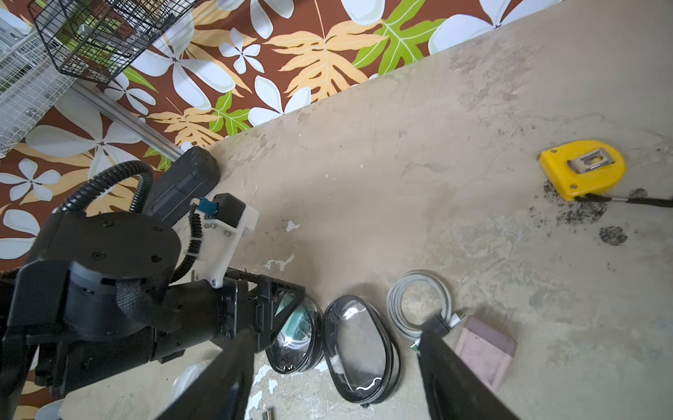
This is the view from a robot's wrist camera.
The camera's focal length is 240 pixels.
Q1. Poking the yellow tape measure so it moves away from the image's vertical centre line: left or right side?
A1. Left.

Q2. From the wrist camera's view, if the gripper slides left, is it moving toward or away from the pink plug?
A2. Away from.

Q3. Cutting away the image from the top down, is the yellow tape measure gone before the pink plug?
A3. Yes.

